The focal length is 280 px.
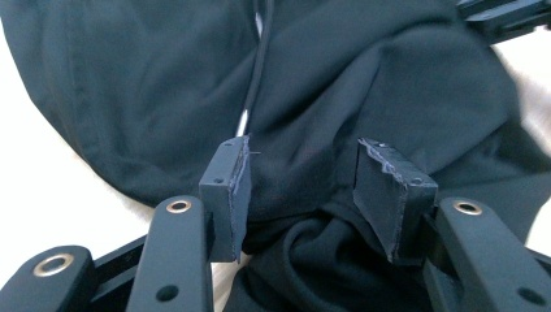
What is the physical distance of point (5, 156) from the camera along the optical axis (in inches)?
5.23

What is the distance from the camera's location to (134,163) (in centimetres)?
14.0

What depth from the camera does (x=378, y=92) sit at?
182 mm

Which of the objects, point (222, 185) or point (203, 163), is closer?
point (222, 185)

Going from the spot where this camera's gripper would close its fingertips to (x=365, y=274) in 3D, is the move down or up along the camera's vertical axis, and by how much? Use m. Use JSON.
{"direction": "down", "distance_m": 0.050}

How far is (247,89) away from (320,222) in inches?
3.84

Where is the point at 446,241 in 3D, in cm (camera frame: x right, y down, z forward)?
(3.9, 1.9, 6.4)

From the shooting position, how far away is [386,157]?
91mm

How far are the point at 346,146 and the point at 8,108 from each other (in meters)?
0.18

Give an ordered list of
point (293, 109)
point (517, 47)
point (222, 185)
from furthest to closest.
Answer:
point (517, 47) > point (293, 109) > point (222, 185)

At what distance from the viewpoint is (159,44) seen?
180 mm

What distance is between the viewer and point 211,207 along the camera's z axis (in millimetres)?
76

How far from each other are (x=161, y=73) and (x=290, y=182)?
0.341 ft

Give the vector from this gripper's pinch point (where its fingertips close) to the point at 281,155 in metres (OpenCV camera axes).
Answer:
(-0.007, -0.002, 0.051)

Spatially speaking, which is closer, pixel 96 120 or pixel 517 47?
pixel 96 120

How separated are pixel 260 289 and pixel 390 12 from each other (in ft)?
0.62

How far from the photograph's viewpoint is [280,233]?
135mm

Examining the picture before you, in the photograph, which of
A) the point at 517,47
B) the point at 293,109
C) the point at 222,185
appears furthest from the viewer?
the point at 517,47

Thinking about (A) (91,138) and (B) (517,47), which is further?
(B) (517,47)

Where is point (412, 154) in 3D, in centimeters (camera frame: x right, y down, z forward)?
(8.6, -0.1, 17.6)

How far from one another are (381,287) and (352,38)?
0.15 metres

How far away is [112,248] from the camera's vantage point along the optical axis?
128 mm

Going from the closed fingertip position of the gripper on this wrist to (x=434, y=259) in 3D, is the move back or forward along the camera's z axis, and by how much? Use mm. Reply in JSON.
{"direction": "back", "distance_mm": 42}

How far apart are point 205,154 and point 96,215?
61 millimetres

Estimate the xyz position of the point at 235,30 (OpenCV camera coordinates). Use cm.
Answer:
(-2.8, -8.9, 19.8)

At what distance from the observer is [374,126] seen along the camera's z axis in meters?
0.18

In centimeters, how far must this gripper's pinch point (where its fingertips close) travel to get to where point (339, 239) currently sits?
4.0
